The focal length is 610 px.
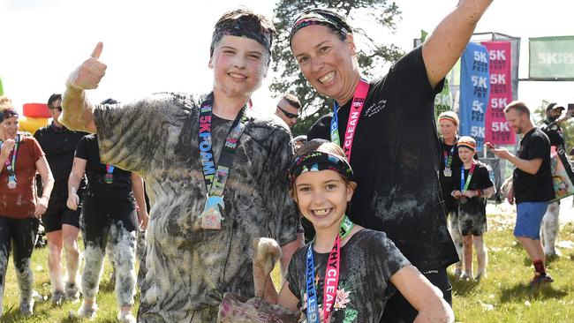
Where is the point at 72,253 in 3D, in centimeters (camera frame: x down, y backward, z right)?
(113, -745, -262)

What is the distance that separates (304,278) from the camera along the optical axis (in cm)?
268

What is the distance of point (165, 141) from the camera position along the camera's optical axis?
9.64ft

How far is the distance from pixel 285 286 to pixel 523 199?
242 inches

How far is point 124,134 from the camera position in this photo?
2.95 metres

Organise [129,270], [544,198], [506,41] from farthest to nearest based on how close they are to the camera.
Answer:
[506,41]
[544,198]
[129,270]

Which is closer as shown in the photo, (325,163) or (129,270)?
(325,163)

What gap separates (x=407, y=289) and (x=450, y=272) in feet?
24.0

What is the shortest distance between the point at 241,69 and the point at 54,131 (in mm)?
5750

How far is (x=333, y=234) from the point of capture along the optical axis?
271 cm

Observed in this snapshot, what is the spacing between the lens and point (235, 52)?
3004 mm

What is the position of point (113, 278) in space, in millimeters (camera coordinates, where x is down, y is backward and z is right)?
(1690, -8805, -2507)

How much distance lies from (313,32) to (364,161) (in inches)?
25.9

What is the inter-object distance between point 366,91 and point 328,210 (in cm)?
59

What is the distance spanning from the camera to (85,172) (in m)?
7.05

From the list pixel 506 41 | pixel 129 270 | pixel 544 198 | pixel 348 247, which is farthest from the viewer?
pixel 506 41

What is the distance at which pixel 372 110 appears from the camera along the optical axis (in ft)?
8.94

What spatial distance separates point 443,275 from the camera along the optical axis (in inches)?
107

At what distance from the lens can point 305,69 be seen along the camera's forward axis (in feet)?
9.65

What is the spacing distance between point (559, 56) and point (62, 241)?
2193 cm

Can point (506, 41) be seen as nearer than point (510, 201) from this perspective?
No

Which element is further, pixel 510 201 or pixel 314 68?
pixel 510 201

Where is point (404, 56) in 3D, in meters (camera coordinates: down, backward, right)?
(-0.46, -2.67, 0.52)
